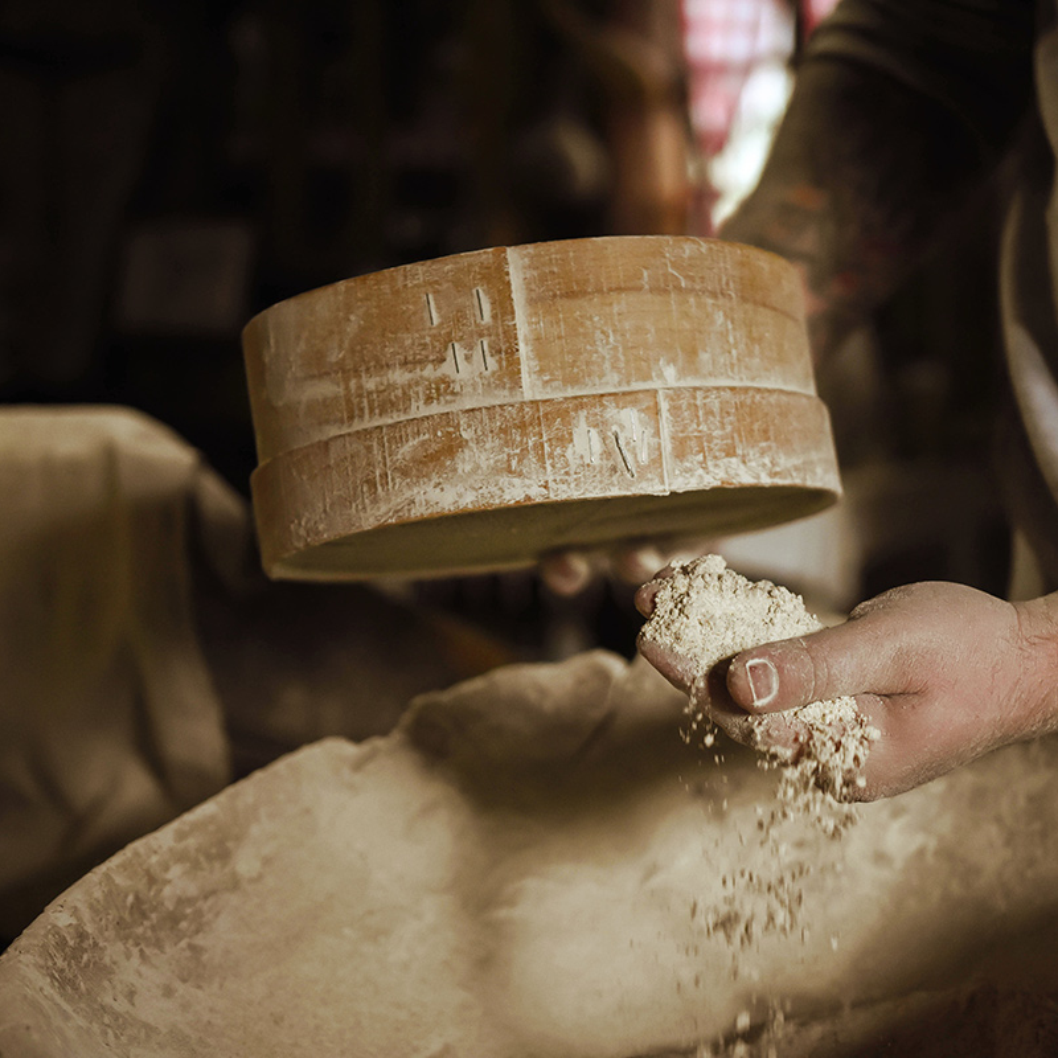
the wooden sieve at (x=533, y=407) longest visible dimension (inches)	9
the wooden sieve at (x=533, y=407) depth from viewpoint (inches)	23
